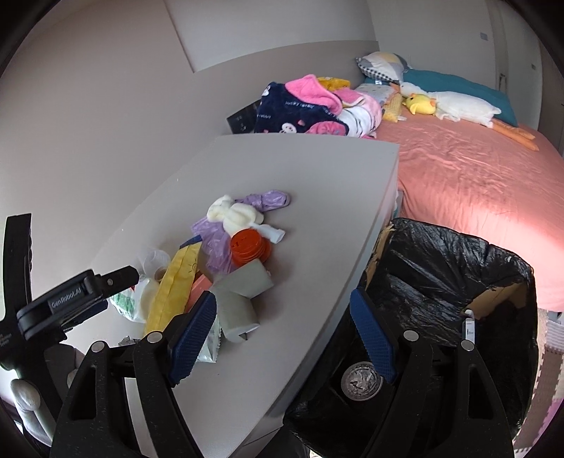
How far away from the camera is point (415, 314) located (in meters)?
0.391

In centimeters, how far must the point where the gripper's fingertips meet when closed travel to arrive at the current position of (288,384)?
9.5

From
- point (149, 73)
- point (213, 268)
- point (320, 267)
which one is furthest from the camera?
point (149, 73)

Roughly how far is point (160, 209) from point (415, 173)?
2.647 ft

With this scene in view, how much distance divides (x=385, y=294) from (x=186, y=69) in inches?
29.03

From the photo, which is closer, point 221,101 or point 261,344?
point 261,344

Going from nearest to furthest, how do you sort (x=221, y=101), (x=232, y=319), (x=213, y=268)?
1. (x=232, y=319)
2. (x=213, y=268)
3. (x=221, y=101)

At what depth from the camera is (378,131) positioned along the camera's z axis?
89.4cm

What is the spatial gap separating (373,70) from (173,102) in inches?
61.38

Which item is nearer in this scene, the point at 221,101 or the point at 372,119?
the point at 221,101

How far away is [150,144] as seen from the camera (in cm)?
42.0

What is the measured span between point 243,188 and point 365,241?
217 mm

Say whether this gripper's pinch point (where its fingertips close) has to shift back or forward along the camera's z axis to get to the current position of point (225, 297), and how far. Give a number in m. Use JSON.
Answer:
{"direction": "forward", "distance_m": 0.058}

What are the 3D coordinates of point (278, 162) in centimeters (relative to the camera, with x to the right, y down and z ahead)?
(-0.6, -13.5, 37.5)

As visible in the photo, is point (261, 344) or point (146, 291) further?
point (146, 291)

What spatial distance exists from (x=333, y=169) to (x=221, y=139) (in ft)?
1.256

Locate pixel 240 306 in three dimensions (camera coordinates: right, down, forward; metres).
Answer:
(-0.037, 0.061, 0.181)

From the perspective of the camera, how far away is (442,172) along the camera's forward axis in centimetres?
64.3

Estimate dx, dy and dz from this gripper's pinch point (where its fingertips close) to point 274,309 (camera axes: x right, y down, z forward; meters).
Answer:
(-0.008, 0.034, 0.073)

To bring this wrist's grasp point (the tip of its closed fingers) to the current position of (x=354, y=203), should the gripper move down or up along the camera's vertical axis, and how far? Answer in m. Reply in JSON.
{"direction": "up", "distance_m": 0.079}

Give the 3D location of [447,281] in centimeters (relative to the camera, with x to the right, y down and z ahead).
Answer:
(33.3, 9.0, 33.6)

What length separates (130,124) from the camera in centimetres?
35.7

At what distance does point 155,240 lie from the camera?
0.330 meters

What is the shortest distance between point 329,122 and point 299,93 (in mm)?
152

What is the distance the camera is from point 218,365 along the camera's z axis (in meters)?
0.176

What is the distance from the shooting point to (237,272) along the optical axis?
20.1cm

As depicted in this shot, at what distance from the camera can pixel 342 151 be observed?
0.348 m
